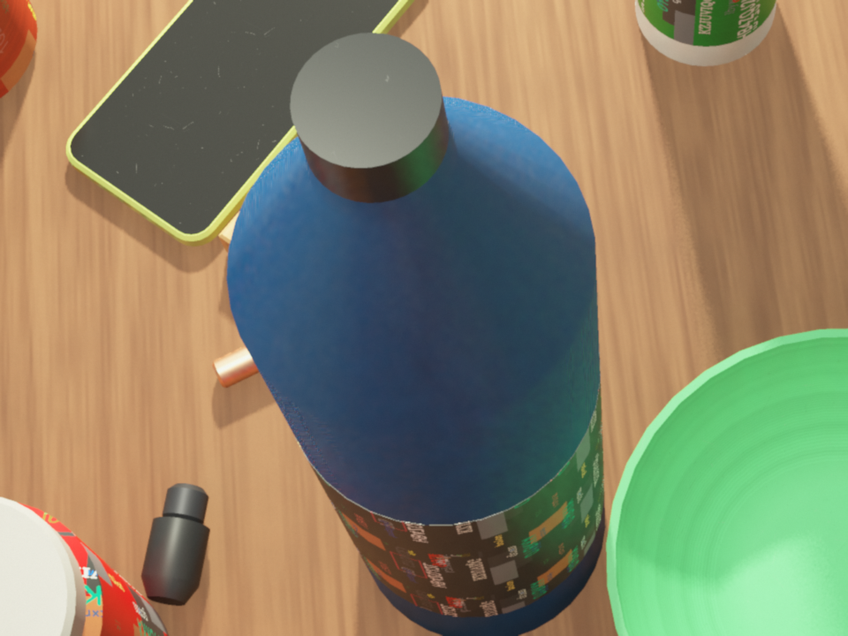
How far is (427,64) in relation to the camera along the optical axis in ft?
1.157

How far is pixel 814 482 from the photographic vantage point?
0.627 meters

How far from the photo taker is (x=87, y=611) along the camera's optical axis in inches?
21.02

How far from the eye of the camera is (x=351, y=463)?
44.0 centimetres

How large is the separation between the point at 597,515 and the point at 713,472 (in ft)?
0.208

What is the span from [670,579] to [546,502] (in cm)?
13.1

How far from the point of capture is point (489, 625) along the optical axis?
23.58 inches

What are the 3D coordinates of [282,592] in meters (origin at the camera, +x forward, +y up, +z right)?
(0.636, -0.097, -0.050)

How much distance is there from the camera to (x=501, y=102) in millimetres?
700

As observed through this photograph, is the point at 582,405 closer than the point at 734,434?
Yes

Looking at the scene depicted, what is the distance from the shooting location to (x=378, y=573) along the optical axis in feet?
1.898

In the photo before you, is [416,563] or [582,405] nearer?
[582,405]

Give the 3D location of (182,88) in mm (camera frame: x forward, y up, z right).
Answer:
(707, 90, -95)

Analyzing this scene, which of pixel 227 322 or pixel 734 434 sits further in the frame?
pixel 227 322

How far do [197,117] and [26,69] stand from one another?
0.080 m

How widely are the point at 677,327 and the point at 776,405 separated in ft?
0.173

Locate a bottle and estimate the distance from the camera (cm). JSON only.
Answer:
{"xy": [431, 337], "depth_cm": 38.9}

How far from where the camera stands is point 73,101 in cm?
72.0
